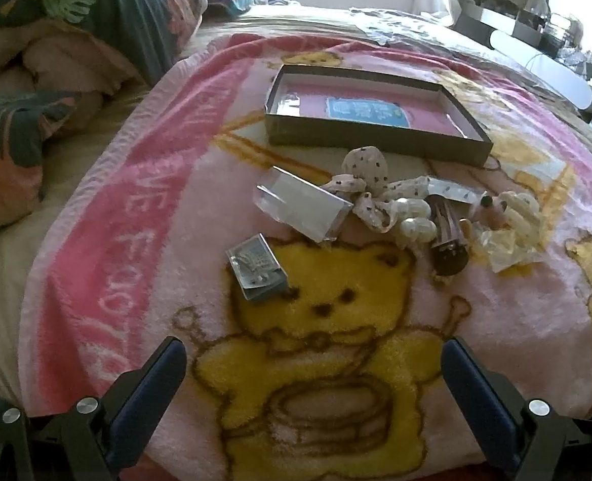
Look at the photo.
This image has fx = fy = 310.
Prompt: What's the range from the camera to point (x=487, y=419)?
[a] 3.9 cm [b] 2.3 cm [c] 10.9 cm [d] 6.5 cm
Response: d

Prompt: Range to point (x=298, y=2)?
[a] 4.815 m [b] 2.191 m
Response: b

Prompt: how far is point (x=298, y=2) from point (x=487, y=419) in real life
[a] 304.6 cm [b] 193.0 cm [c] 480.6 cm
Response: a

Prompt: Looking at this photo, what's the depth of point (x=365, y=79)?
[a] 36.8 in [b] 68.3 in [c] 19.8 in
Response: c

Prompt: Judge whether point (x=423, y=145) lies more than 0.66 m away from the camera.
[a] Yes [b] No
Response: b

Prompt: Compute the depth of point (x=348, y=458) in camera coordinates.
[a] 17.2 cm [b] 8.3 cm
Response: a

